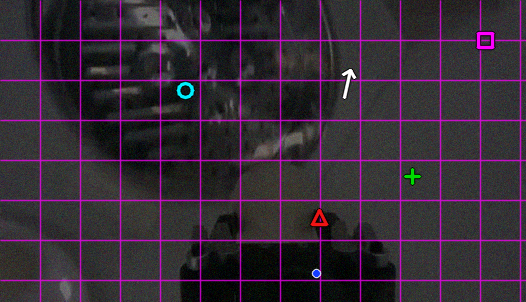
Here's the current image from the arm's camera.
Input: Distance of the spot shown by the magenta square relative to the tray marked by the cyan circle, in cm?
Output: 61.3
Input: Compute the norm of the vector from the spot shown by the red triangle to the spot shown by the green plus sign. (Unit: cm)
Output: 37.5
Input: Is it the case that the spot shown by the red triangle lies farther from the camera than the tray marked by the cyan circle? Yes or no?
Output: No
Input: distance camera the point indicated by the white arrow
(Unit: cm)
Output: 62.8
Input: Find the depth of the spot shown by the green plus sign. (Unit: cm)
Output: 49.0
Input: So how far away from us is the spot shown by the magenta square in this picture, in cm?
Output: 54.2
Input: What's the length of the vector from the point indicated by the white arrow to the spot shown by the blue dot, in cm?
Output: 60.1
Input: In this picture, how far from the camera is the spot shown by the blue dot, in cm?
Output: 11.0
